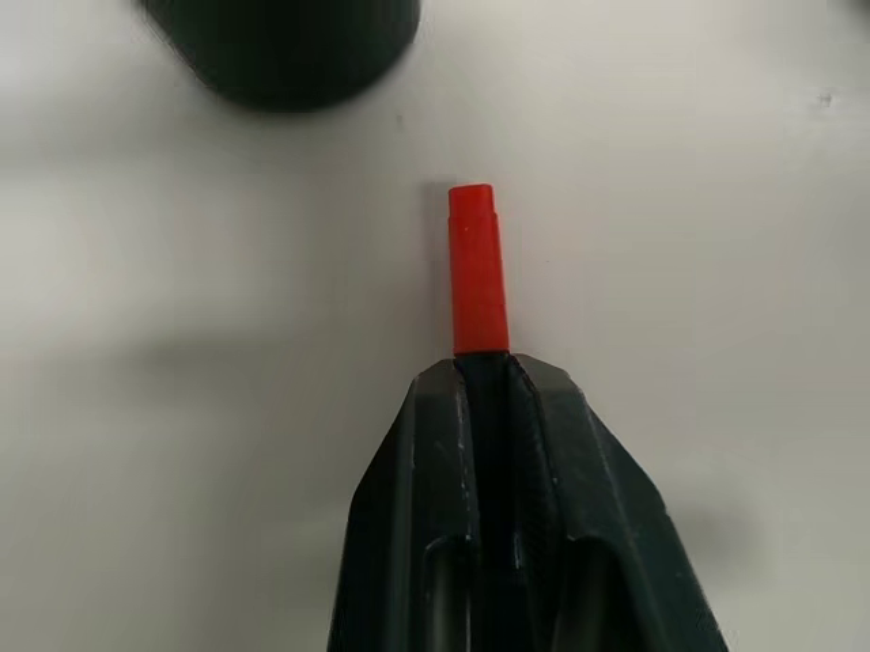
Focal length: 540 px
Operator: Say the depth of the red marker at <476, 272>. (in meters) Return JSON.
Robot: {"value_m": 0.103}
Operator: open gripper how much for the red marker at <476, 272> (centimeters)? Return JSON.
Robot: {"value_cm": 1.0}
